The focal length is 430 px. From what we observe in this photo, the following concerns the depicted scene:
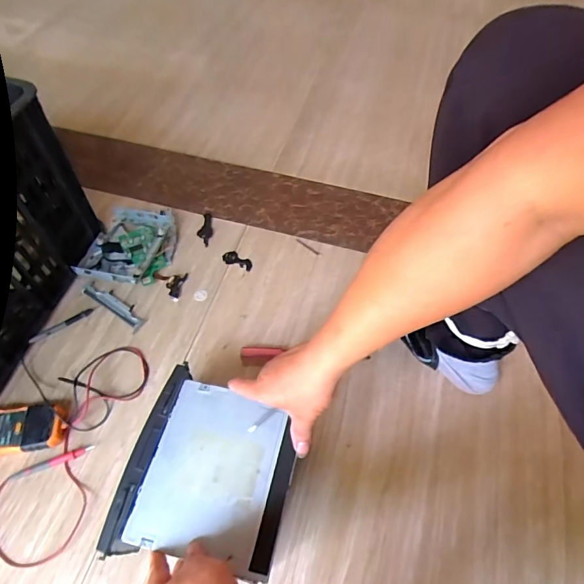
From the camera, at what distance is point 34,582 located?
522mm

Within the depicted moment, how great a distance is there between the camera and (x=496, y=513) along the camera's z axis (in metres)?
0.564

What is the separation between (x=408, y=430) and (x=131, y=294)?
0.490 meters

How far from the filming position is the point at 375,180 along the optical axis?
879mm

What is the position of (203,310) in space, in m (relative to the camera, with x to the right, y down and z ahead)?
(-0.147, 0.031, 0.715)

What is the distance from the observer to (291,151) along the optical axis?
93.3cm

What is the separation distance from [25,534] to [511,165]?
673 mm

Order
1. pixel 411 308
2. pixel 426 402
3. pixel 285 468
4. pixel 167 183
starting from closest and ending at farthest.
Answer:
pixel 411 308 < pixel 285 468 < pixel 426 402 < pixel 167 183

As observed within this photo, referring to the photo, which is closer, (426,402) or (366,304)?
(366,304)

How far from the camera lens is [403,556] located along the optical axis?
0.537 meters

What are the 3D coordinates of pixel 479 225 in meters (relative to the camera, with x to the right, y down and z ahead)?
(0.113, -0.040, 0.259)

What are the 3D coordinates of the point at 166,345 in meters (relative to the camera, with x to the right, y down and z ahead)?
(-0.200, 0.084, 0.685)

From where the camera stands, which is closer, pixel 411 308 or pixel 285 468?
pixel 411 308

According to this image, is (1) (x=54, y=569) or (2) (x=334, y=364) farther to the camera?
(1) (x=54, y=569)

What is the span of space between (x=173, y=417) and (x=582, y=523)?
54.0 cm

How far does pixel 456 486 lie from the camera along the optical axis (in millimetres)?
576

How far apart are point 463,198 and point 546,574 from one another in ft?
1.721

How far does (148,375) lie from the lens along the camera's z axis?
0.656m

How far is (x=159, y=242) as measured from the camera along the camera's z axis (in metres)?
0.745

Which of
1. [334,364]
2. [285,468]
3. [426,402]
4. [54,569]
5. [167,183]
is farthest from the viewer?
[167,183]

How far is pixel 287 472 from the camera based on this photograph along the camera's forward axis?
18.43 inches

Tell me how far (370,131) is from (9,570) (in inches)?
38.69

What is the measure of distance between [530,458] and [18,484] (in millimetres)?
697
